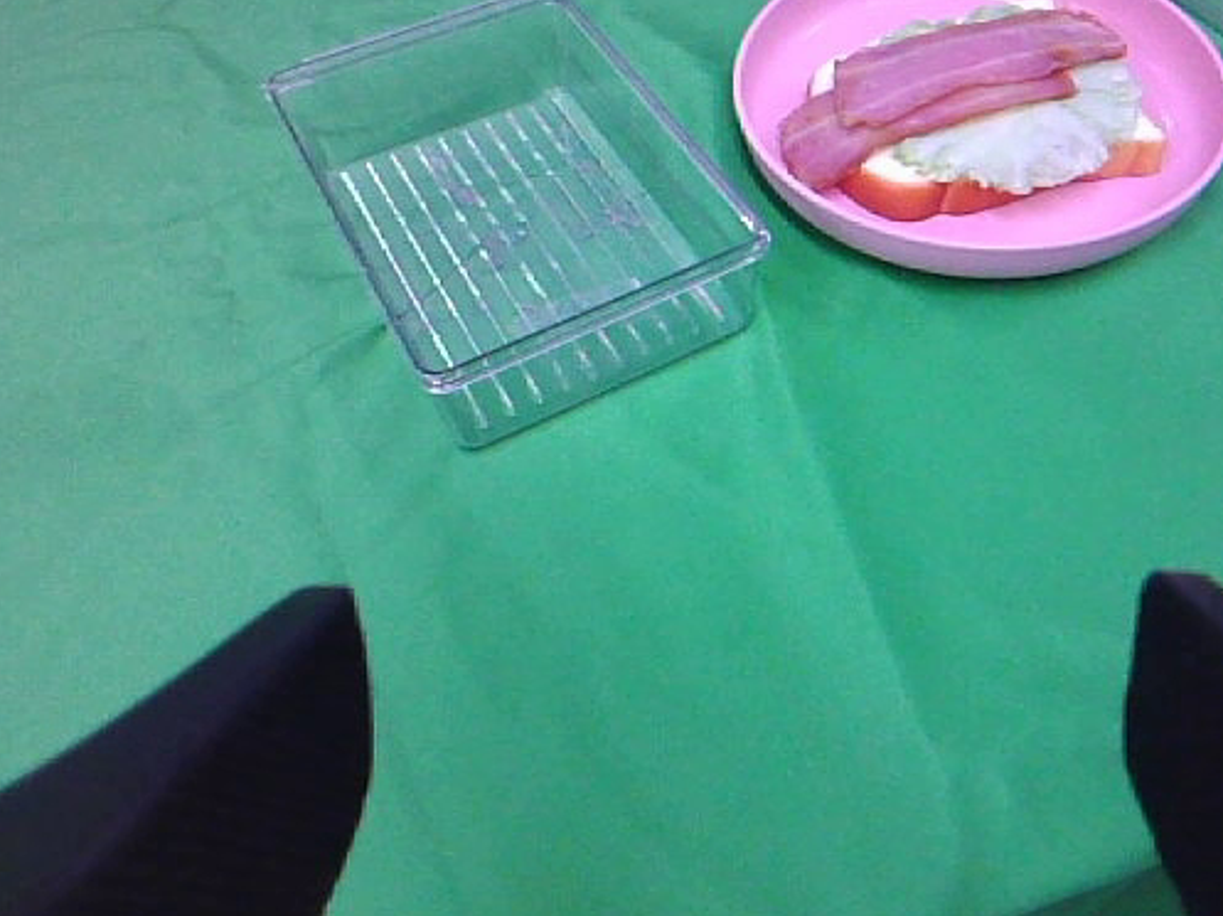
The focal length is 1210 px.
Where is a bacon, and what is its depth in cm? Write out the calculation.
Location: (887, 80)
Endpoints: (834, 98), (1099, 21)
Apparent size = sqrt((1099 - 834)^2 + (98 - 21)^2) = 276 px
Physical size: about 12.5 cm
Depth = focal length * physical size / apparent size = 1210 * 12.5 / 276 = 54.8 cm
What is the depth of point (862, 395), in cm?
45.0
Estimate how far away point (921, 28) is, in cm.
55.9
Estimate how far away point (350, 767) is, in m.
0.115
